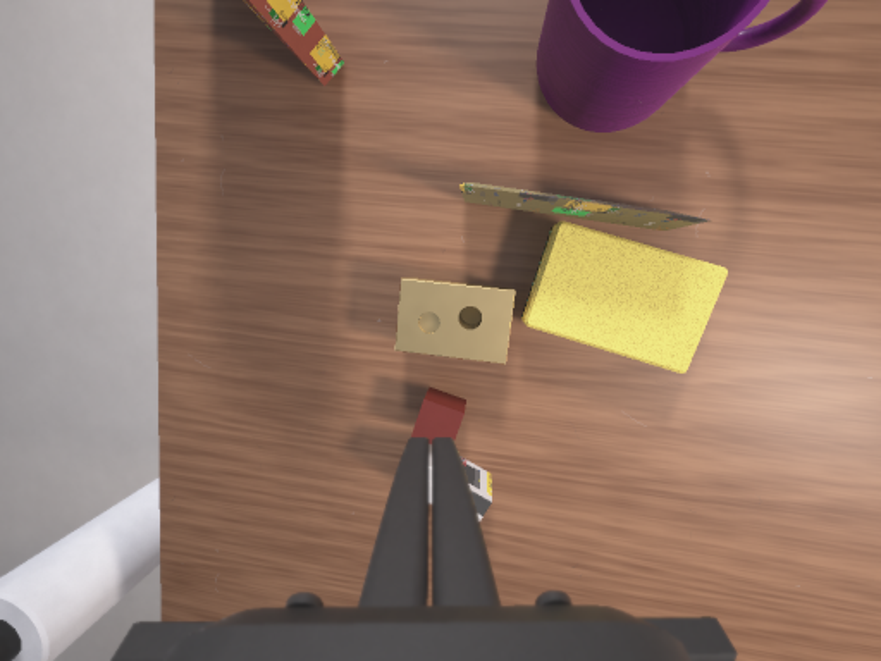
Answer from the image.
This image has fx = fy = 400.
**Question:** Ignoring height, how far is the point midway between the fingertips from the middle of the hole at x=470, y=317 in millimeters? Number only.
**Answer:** 18

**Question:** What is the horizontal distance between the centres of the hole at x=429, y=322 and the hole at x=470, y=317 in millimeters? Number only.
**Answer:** 26

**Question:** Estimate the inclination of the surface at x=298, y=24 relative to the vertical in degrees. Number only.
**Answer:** 0

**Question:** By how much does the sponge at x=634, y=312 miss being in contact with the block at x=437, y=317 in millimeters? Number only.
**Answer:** 9

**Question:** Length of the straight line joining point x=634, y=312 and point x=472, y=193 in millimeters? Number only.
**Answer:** 123

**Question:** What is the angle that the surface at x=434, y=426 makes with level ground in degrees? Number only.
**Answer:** 0

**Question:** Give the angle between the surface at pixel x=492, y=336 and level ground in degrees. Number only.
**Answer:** 0

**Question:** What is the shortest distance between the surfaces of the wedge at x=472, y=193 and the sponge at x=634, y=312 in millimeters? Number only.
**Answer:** 6

